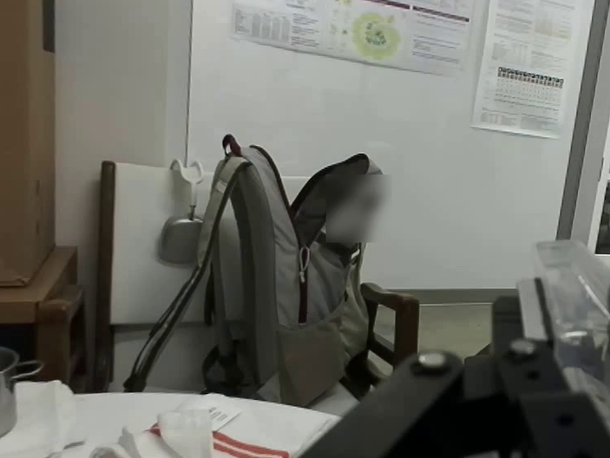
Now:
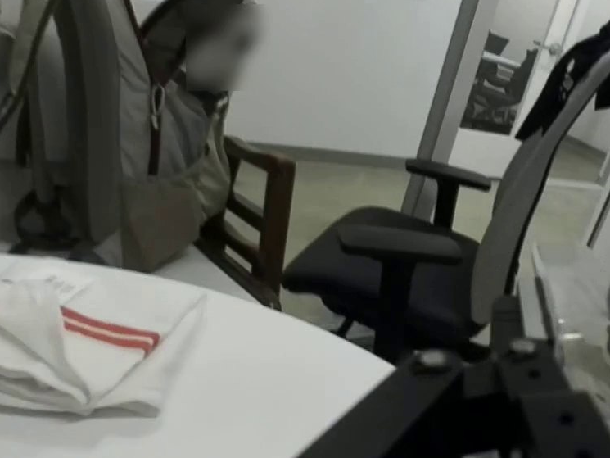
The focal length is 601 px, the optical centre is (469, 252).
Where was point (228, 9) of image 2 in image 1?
[356, 178]
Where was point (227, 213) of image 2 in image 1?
[369, 353]
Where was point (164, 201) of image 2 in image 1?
[313, 344]
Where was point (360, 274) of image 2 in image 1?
hidden
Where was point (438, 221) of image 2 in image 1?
hidden
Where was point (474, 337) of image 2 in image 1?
out of view
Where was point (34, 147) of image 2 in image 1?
[219, 309]
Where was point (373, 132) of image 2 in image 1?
[513, 266]
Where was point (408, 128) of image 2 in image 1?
hidden
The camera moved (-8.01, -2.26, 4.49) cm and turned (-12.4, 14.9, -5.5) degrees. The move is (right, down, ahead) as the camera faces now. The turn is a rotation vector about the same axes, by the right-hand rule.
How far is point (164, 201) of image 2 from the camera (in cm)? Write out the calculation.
Match in image 1: (313, 344)
Lens distortion: small
With the camera's turn undone = (313, 344) rotated by (12.4, -14.9, 5.5) degrees = (129, 190)
Shift in x = 129 - 164 = -35 px
Pixels from centre = 129 - 469 = -340 px
Depth = (focal length × move right - pixels from centre × move ahead) / shift = (601 × (-8.01) - (-340) × 4.49) / (-35) = (-4814.01 - (-1526.6)) / (-35) = -3287.41 / (-35) = 93.9 cm
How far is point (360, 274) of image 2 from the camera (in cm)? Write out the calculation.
Match in image 1: hidden, so can't triangulate
Estimated depth ≈ 128.6 cm
